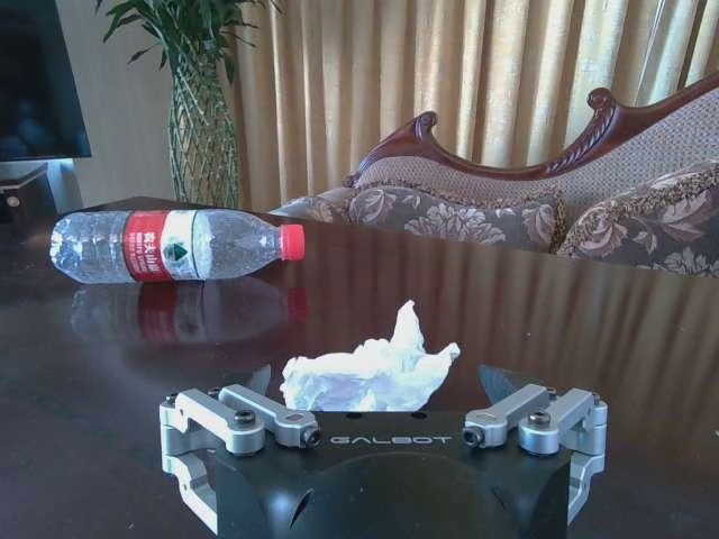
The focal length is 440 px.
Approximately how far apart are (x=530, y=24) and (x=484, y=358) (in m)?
1.984

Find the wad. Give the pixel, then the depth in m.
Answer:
[367, 372], 0.211 m

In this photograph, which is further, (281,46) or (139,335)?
(281,46)

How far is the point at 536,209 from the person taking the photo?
1.331 metres

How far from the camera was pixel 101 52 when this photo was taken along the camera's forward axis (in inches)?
89.55

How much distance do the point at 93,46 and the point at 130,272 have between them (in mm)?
2486

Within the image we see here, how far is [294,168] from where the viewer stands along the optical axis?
255.6cm

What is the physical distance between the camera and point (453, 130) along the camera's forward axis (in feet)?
6.872

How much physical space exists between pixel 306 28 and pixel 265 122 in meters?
0.555

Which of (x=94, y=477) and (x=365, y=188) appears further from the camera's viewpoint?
(x=365, y=188)

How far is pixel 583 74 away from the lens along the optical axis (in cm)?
177.0

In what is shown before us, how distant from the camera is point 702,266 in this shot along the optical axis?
42.71 inches

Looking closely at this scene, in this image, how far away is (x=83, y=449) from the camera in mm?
209

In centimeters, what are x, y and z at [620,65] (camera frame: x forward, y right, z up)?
(170.2, 103.8, 80.7)

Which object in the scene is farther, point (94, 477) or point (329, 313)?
point (329, 313)

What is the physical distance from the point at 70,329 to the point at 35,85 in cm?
210.9

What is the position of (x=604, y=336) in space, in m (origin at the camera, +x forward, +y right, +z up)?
(0.288, 0.165, -0.042)

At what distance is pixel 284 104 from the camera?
2433 millimetres
